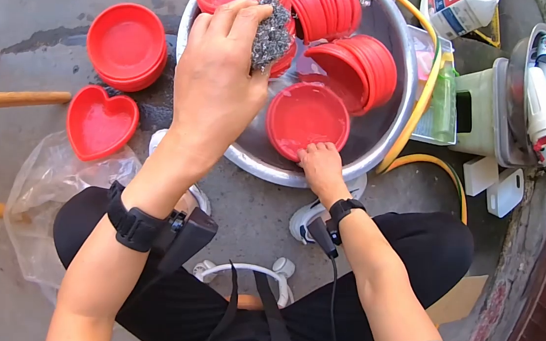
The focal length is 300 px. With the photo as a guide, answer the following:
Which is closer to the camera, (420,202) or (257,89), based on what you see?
(257,89)

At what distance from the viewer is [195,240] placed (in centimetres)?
26.5

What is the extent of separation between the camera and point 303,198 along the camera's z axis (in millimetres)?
801

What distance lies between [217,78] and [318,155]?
0.373m

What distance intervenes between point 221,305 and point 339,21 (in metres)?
0.608

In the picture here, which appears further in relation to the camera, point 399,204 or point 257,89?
point 399,204

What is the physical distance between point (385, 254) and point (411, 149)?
566 mm

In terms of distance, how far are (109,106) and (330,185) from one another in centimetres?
52.6

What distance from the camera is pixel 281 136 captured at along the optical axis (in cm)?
63.5

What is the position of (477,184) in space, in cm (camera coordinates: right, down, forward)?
(68.7, 5.2, 83.2)

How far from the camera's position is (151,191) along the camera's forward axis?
22.7cm

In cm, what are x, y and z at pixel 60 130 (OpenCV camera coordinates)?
(-55.1, -10.3, 63.9)

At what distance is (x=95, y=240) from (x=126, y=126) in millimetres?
483

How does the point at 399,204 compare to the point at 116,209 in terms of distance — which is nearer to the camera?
the point at 116,209

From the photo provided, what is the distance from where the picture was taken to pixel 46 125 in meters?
0.633

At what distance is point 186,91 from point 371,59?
495 mm

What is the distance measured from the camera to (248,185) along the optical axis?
2.498 feet

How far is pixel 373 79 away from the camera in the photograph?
23.39 inches

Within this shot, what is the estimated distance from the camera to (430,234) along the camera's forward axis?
1.233 ft

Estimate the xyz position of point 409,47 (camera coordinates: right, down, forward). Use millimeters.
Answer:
(342, -285, 632)

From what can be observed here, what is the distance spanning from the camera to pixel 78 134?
0.611m
